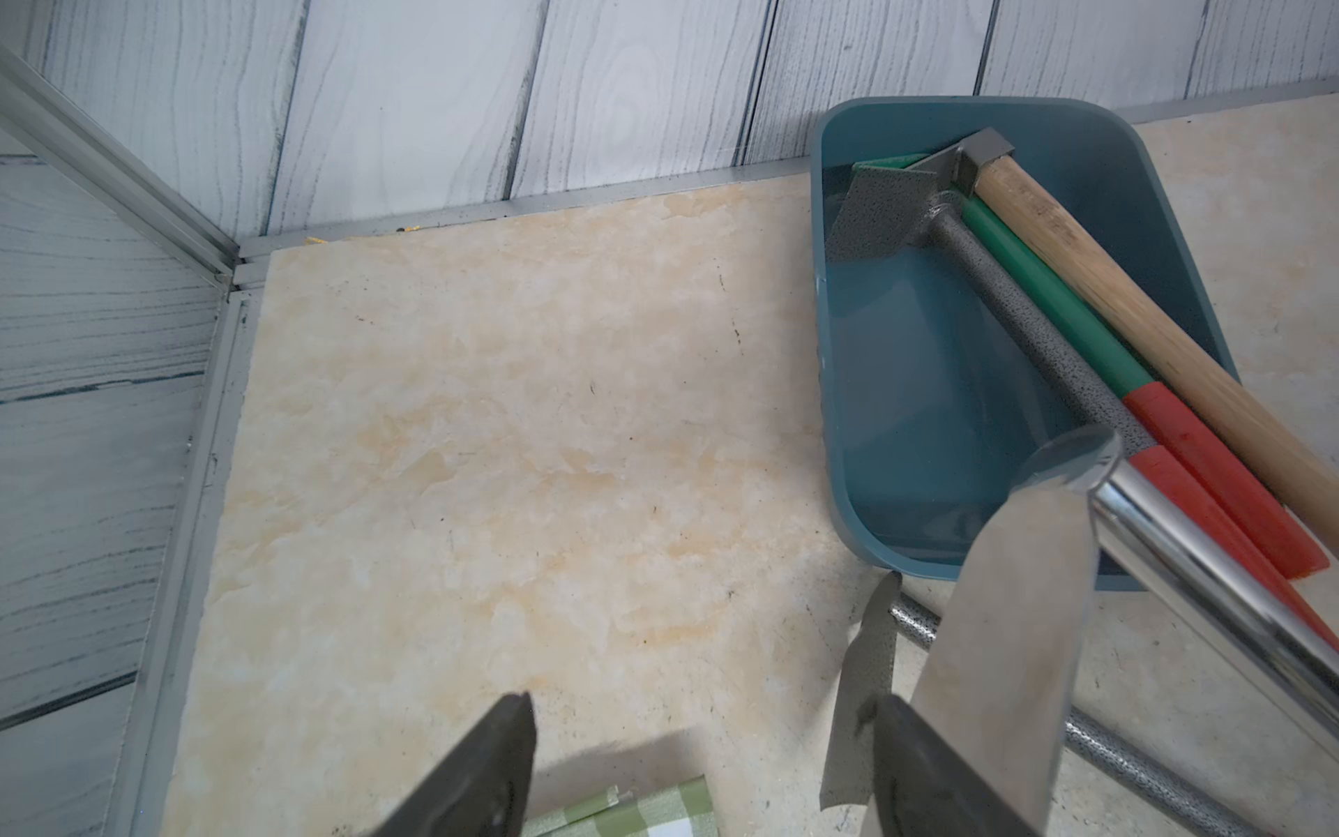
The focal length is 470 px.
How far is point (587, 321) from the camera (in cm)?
38.6
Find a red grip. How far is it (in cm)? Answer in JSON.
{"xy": [1183, 434], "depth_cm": 24.5}
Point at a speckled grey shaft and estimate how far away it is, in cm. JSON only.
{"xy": [1034, 333], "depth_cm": 29.2}
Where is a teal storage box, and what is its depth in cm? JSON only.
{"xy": [941, 408], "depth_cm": 34.9}
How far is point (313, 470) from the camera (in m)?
0.348
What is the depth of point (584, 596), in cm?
31.2
